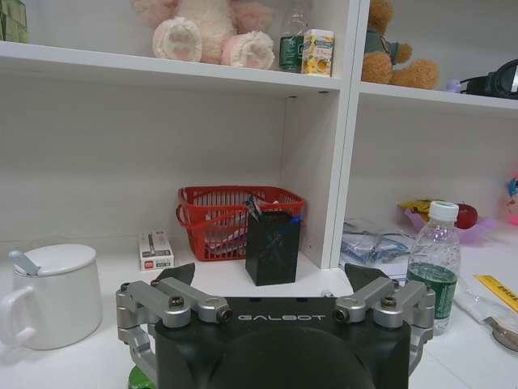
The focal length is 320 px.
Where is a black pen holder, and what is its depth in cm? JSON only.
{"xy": [272, 237], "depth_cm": 52.4}
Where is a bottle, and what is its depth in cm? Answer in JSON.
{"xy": [434, 261], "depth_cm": 40.2}
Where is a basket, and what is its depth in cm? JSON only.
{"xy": [213, 212], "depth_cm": 57.6}
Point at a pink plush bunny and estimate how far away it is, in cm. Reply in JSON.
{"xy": [211, 32], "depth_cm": 53.4}
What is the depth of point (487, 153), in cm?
98.7
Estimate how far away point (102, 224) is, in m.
0.70
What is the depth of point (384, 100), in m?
0.66
